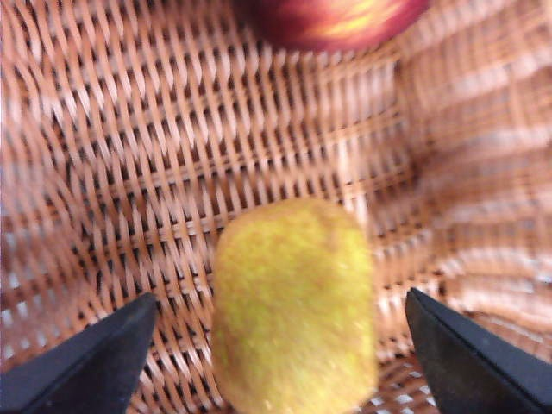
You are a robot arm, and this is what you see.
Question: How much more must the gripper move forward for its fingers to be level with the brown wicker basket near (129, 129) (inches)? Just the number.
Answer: 1.6

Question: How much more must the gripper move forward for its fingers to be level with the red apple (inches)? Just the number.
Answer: 0.6

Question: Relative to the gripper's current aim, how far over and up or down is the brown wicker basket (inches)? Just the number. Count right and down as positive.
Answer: (-2.3, -1.8)

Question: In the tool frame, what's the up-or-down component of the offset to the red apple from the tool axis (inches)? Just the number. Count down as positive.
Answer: -3.2

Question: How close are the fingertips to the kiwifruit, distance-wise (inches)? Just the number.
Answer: 0.7

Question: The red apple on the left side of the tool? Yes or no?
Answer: no

